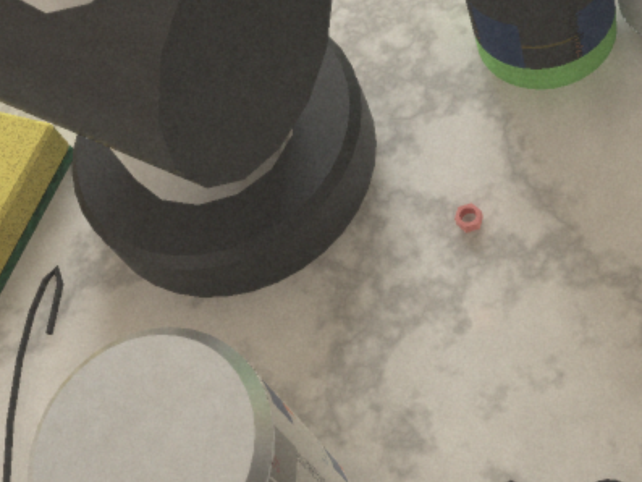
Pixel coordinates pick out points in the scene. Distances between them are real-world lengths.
How long would a straight line from pixel (298, 112) to pixel (312, 97) be?
0.042m

How far is pixel (594, 101) from me, looking through this camera?
0.447m

the depth at pixel (312, 97)?
0.442m

I need to know which of pixel (523, 125) and pixel (254, 377) is farther from the camera.
pixel (523, 125)

Can you tell if pixel (338, 29) is closer to the camera than pixel (298, 112)? True or false?
false

How much distance separates the camera from pixel (154, 222)?
0.435m

